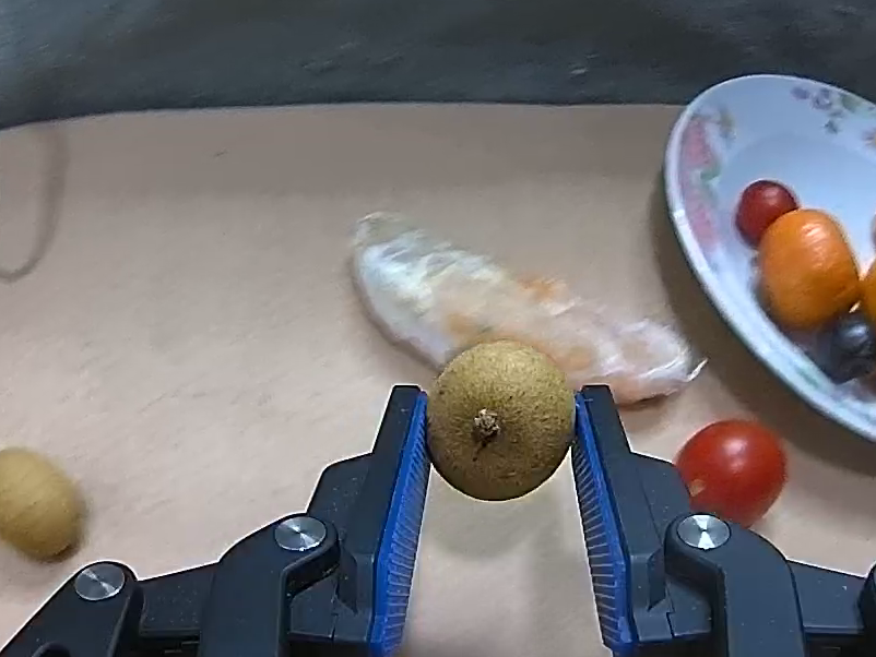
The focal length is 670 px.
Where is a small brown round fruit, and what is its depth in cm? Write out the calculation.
Pixel: (505, 402)
Endpoints: (428, 420), (572, 420)
Size in the image = 572 - 428 = 144 px
Actual size ≈ 2.4 cm
Distance from the camera = focal length * actual size / size in the image = 670 * 2.4 / 144 = 11.2 cm
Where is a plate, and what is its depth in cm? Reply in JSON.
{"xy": [839, 151], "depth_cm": 27.4}
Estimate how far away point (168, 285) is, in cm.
18.1
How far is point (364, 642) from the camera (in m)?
0.065
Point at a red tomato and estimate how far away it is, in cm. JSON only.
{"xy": [730, 465], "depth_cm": 15.5}
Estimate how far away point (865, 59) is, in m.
0.307
